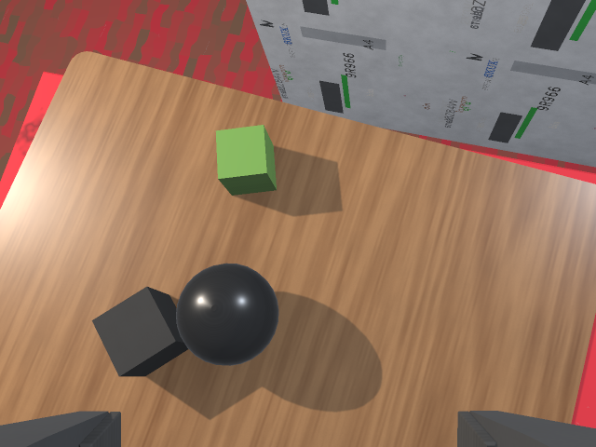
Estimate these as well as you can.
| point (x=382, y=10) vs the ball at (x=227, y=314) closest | the ball at (x=227, y=314) |
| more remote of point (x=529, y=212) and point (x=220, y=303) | point (x=529, y=212) |
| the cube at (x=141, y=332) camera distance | 37.5 cm |
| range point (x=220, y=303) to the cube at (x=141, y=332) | 6.5 cm |
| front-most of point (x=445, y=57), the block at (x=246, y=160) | the block at (x=246, y=160) |
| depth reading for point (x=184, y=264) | 42.7 cm |
